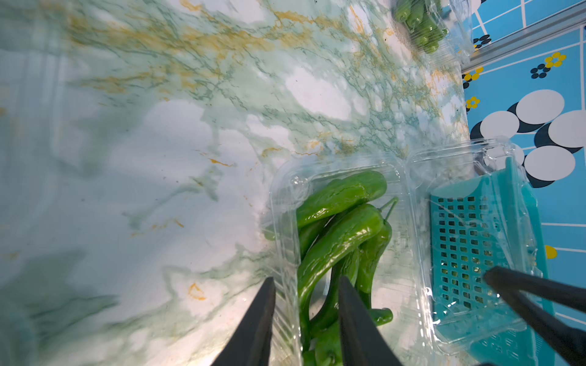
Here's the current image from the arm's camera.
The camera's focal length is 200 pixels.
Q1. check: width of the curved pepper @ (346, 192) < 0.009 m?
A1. No

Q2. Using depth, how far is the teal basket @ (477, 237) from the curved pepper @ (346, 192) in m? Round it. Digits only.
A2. 0.23

